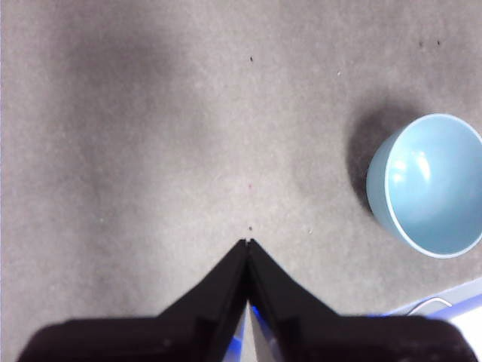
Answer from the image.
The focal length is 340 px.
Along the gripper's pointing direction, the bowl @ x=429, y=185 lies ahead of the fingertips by 22 centimetres.
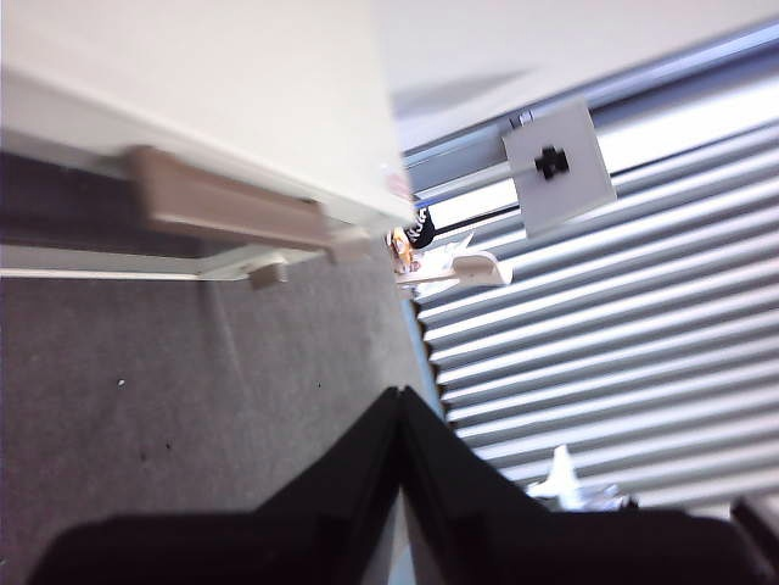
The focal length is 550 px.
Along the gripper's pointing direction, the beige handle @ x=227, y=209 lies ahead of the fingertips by 12 centimetres.
